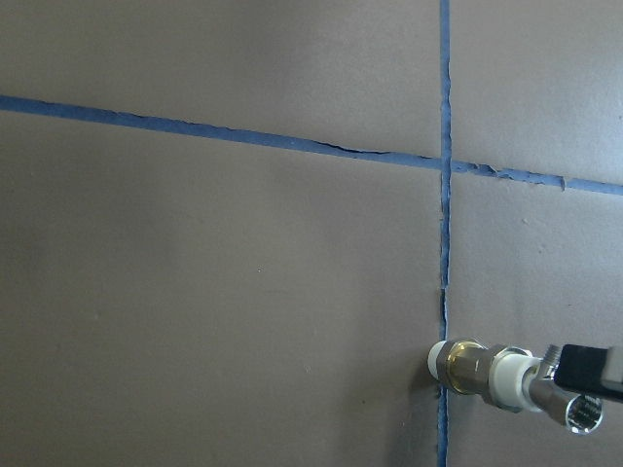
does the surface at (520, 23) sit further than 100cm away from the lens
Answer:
no
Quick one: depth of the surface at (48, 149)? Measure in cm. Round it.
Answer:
30cm
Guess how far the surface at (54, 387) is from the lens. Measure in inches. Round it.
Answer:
11in
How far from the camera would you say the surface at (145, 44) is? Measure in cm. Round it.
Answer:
33cm
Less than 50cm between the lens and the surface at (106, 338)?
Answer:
yes
